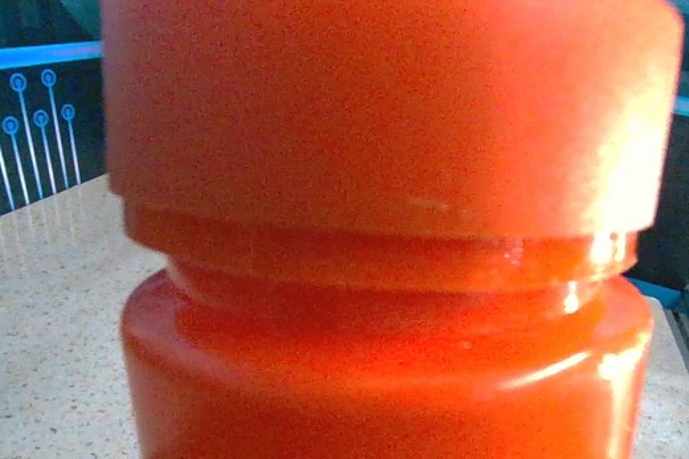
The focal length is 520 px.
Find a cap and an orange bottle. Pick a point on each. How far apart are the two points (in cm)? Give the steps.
Cap: pixel (448, 102), depth: about 4.1 cm
Orange bottle: pixel (390, 168), depth: about 4.3 cm
Gap across the image: about 0.7 cm
Depth gap = 4.3 - 4.1 = 0.2 cm
Straight-line distance = sqrt(gap across the image^2 + depth gap^2) = sqrt(0.7^2 + 0.2^2) = 0.7 cm
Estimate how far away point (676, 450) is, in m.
0.397
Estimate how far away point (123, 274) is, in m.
0.477
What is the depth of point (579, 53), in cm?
4.2
